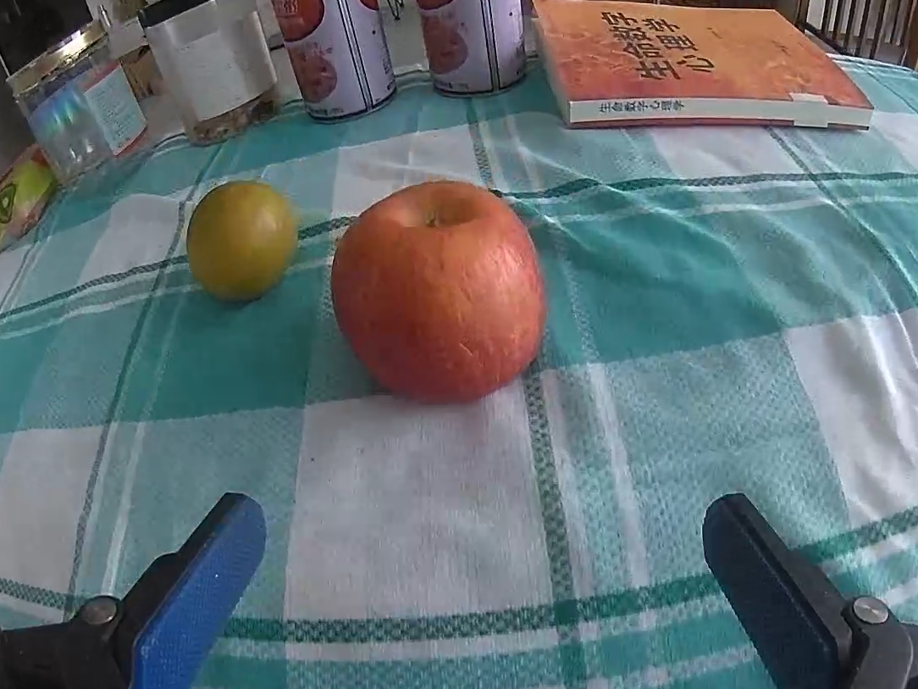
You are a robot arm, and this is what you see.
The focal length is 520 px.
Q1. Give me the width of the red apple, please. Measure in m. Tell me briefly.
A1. Probably around 0.061 m.

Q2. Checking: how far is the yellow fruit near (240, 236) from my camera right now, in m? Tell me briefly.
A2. Maybe 0.185 m.

